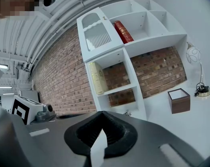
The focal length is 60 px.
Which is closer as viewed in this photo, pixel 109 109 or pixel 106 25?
pixel 106 25

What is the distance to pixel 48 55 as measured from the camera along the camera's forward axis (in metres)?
1.128

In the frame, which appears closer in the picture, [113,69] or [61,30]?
[113,69]

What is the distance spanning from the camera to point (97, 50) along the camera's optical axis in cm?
37.6

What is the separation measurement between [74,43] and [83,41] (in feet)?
2.174

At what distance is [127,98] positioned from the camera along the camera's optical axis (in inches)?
24.57

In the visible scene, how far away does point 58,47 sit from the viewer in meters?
0.989

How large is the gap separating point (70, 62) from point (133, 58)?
0.922 meters

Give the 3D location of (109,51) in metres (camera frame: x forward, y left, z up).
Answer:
(0.368, -0.029, 0.213)

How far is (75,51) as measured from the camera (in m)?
0.833

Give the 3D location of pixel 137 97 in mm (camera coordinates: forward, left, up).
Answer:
(410, -234, -102)

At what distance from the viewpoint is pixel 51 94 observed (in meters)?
1.029

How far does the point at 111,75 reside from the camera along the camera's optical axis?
675mm

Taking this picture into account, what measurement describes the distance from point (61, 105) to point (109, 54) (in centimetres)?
117.6

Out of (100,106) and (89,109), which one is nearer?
(100,106)

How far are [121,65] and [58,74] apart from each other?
43.29 inches

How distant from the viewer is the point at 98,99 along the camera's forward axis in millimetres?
400
